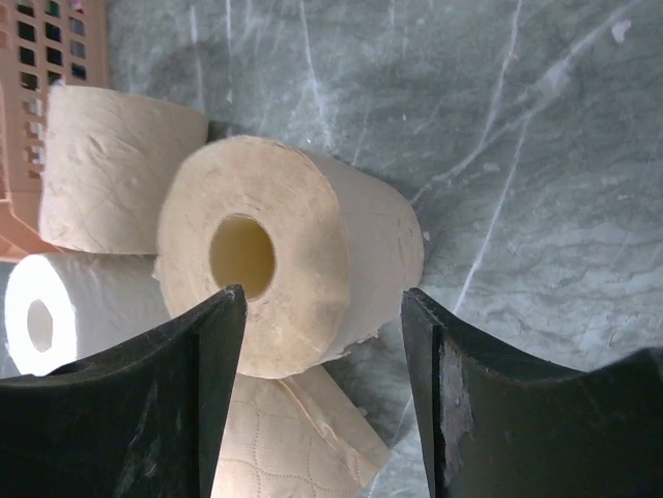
Would you disagree or agree with calling it a mistake to say the white roll at pixel (73, 305) is left of the gripper from the camera's view?
(A) agree
(B) disagree
B
A bar sliding in from the left side of the image would reach which one last, the tan quilted paper towel roll at pixel (318, 239) or the white roll at pixel (73, 305)?
(A) the white roll
(B) the tan quilted paper towel roll
B
